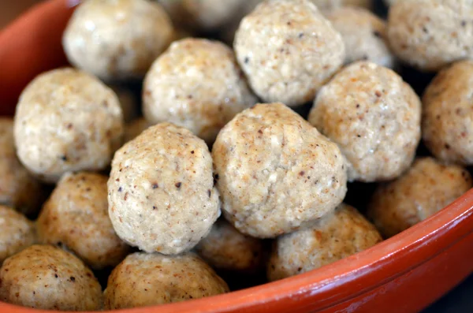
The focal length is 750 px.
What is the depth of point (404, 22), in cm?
24.9
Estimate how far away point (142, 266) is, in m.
0.215
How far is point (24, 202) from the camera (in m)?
0.258
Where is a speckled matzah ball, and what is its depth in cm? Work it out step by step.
Pixel: (277, 171)
Edge pixels: (223, 128), (327, 212)
Apparent size = sqrt((327 - 223)**2 + (212 - 128)**2) = 134 px
True size ~ 3.8 cm
Depth = focal length * true size / apparent size = 750 * 3.8 / 134 = 21.3 cm
